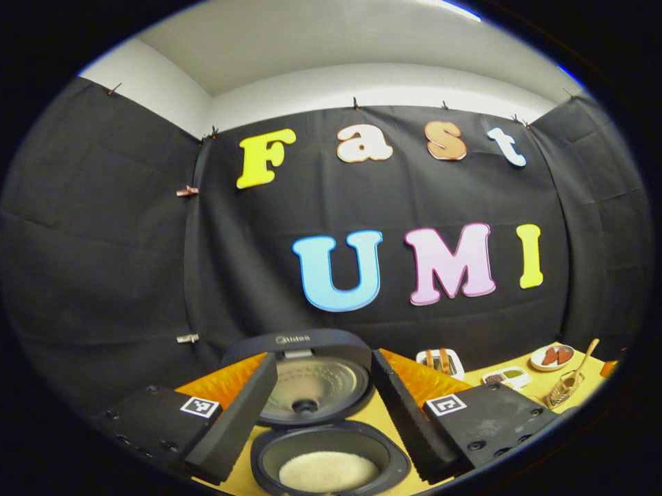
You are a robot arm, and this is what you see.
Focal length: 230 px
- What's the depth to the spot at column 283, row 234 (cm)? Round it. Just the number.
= 84
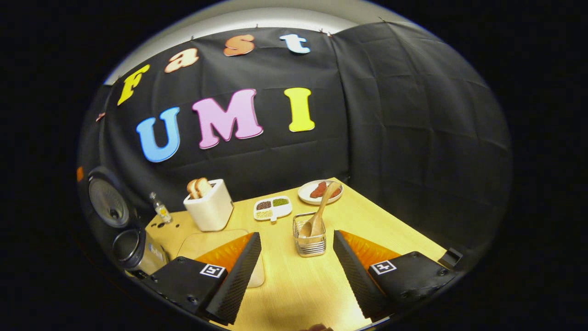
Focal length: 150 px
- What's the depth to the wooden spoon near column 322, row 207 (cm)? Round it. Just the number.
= 34
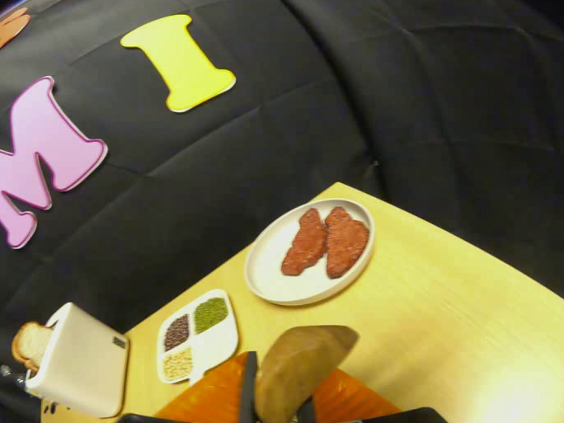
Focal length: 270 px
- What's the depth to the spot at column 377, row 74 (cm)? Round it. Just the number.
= 57
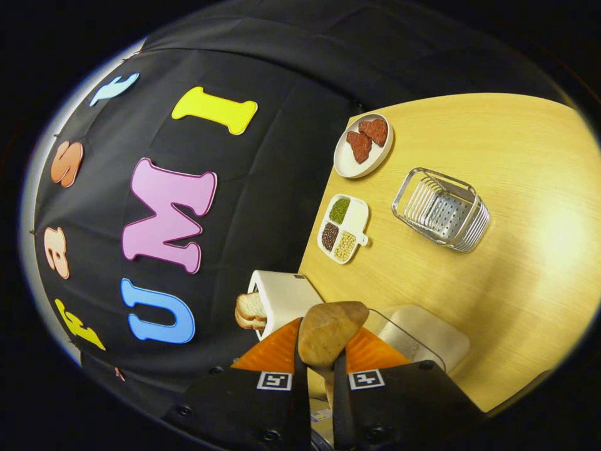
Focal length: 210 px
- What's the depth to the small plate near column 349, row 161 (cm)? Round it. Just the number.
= 51
